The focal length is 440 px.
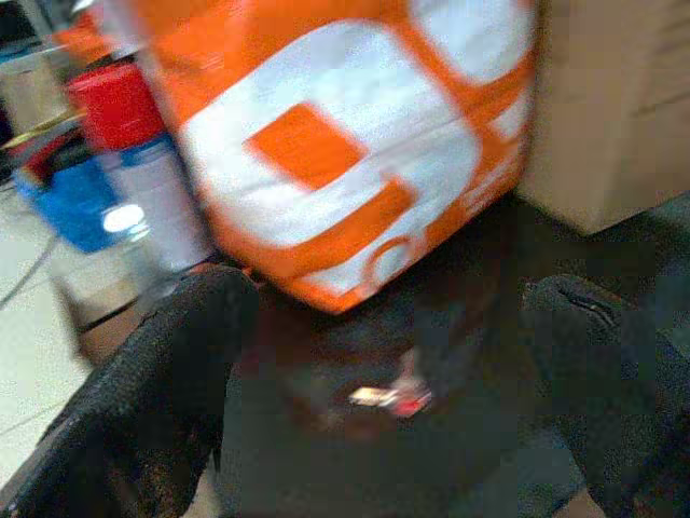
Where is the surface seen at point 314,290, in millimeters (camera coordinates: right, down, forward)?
(-28, 24, 377)

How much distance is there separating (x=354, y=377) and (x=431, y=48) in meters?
0.25

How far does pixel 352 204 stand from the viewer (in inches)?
13.11

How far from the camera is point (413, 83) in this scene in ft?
1.00

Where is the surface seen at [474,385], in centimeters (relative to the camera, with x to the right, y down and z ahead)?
(9.7, 9.2, 32.8)

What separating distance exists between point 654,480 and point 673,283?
0.39 meters

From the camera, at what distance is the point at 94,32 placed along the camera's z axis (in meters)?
0.37

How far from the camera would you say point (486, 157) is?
388 mm

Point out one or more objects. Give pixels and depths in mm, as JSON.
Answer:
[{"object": "red-tagged keys", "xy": [389, 397], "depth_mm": 330}]

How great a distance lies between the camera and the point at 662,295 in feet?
1.20

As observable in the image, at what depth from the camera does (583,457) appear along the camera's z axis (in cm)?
7.7

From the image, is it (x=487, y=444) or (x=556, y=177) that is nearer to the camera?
(x=487, y=444)

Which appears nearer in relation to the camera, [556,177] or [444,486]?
[444,486]

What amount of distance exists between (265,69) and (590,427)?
26.0cm

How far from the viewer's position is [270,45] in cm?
26.1

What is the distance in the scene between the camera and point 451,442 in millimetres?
302

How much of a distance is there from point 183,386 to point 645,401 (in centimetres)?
7.0

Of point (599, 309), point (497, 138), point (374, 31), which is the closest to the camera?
point (599, 309)
